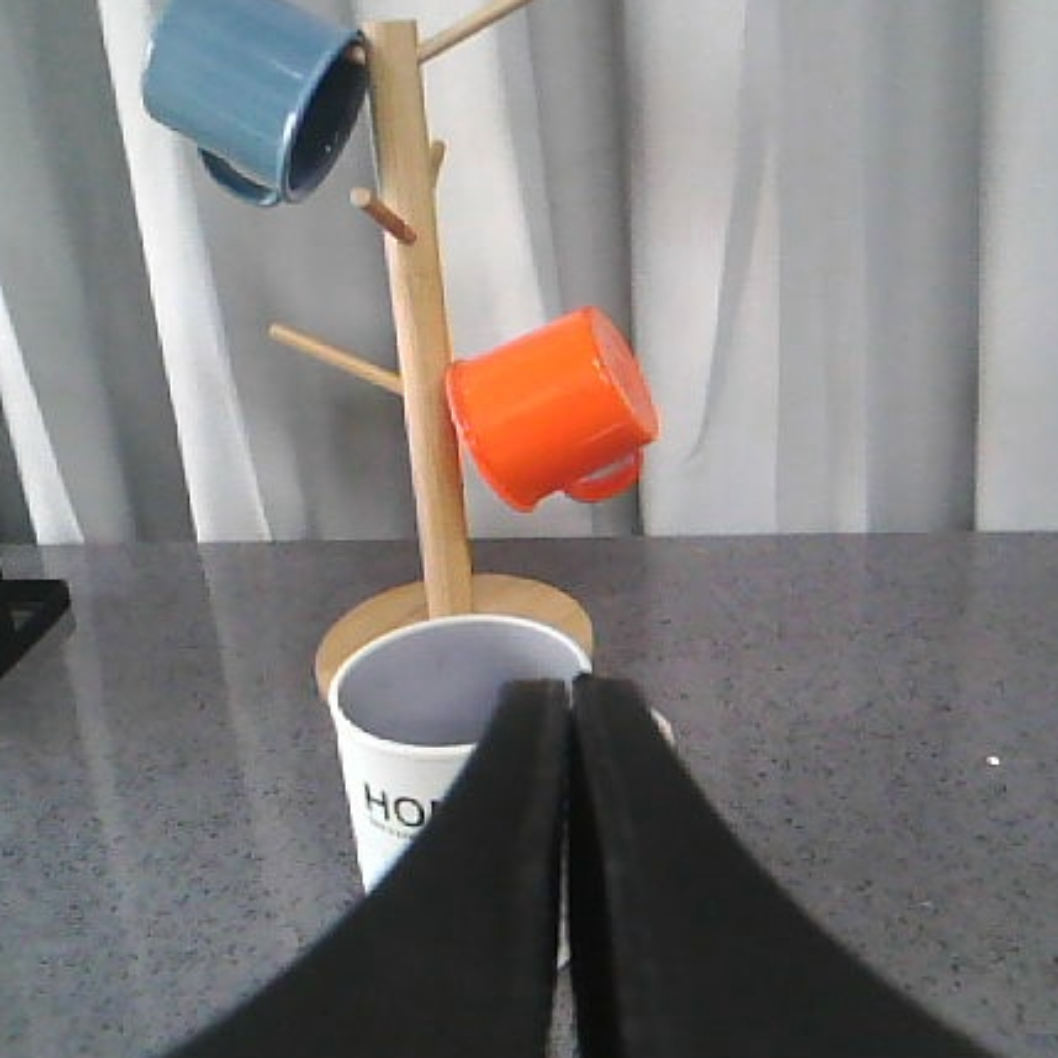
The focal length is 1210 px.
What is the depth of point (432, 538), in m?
0.556
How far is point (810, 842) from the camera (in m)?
0.447
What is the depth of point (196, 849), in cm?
46.8
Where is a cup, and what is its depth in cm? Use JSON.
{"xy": [252, 77], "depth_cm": 47.3}
